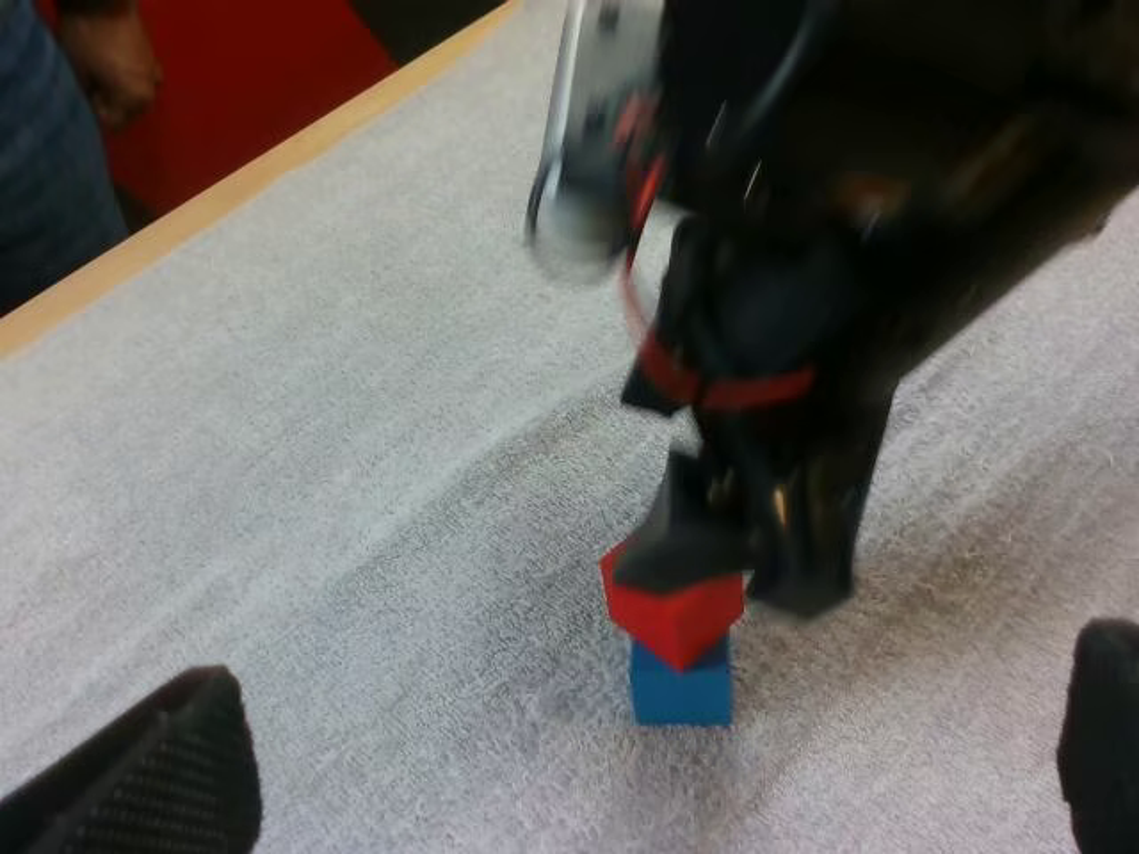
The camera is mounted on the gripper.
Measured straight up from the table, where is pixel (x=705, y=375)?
about 8.5 in
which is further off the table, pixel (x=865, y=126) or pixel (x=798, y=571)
pixel (x=865, y=126)
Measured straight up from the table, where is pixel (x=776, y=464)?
about 8.1 in
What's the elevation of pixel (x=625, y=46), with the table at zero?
about 11.3 in
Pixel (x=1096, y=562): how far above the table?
about 0.0 in
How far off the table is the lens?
about 16.3 in
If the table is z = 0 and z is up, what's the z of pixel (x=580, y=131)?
about 11.0 in
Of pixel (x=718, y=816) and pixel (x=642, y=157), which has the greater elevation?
pixel (x=642, y=157)
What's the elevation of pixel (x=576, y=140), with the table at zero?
about 11.0 in
